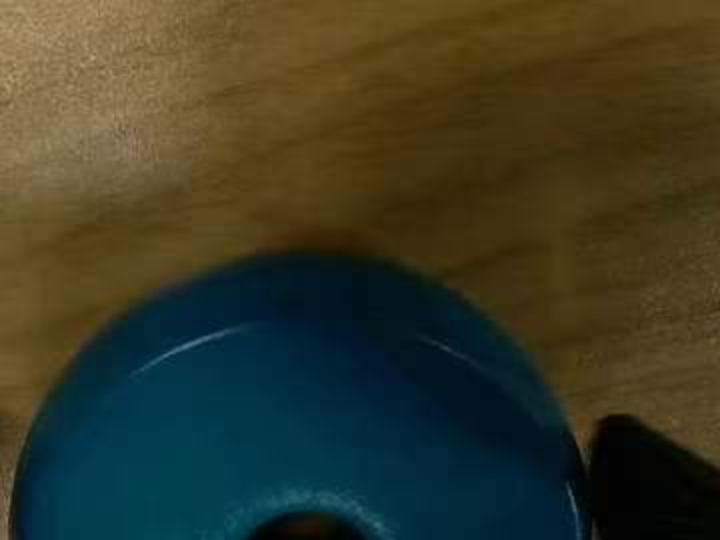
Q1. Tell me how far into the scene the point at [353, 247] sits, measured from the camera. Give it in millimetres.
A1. 96 mm

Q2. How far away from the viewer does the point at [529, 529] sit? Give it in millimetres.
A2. 88 mm

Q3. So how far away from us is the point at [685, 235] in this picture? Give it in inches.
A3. 4.0 in

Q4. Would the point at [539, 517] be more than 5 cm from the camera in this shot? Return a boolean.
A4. True

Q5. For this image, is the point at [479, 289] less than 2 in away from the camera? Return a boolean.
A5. False

